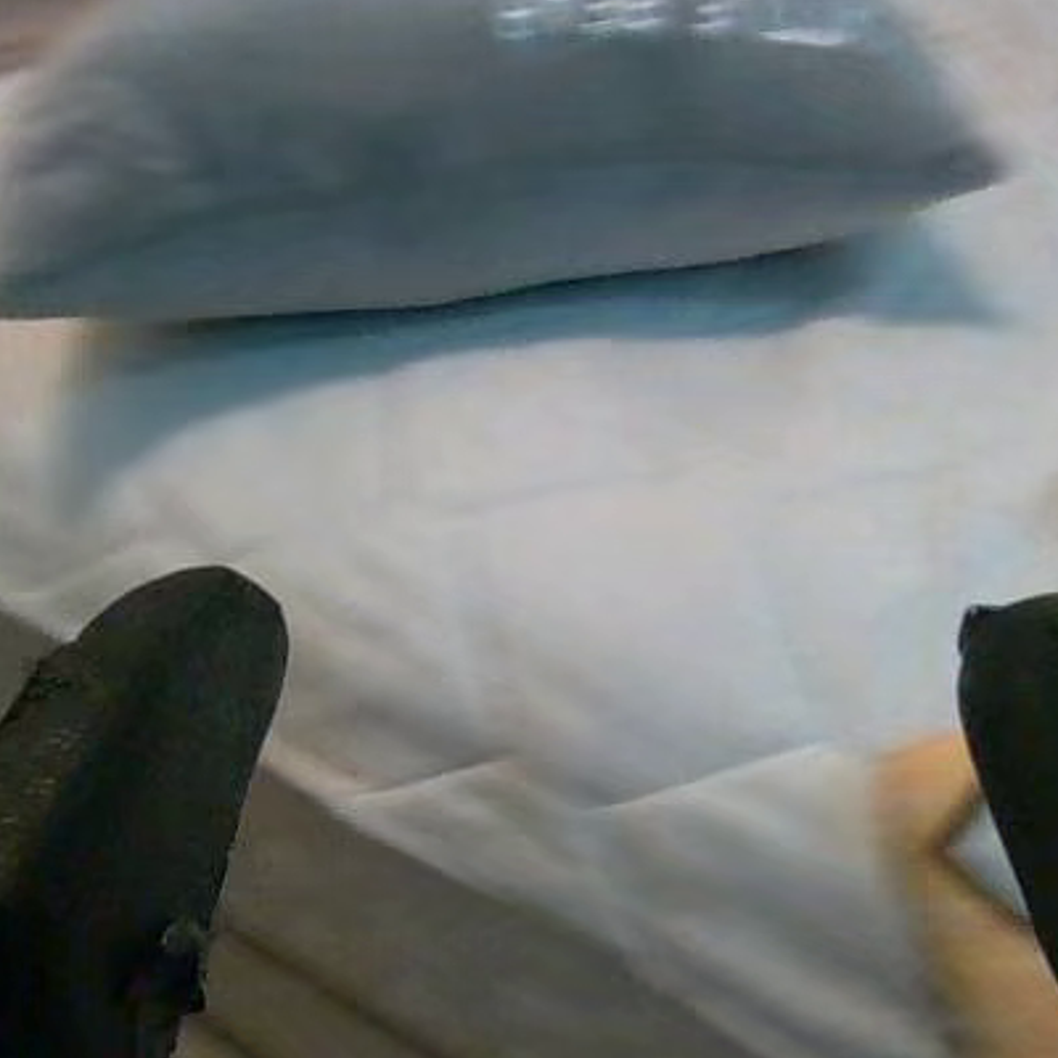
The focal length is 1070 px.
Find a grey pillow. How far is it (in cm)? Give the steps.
Position in the image: (450, 115)
Edge pixels: (15, 131), (945, 79)
Size in the image = sqrt((945 - 15)**2 + (131 - 79)**2) = 931 px
Actual size ~ 34.5 cm
Depth = focal length * actual size / size in the image = 1070 * 34.5 / 931 = 39.7 cm
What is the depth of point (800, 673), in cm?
33.4
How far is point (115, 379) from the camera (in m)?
0.473
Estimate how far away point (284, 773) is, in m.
0.404
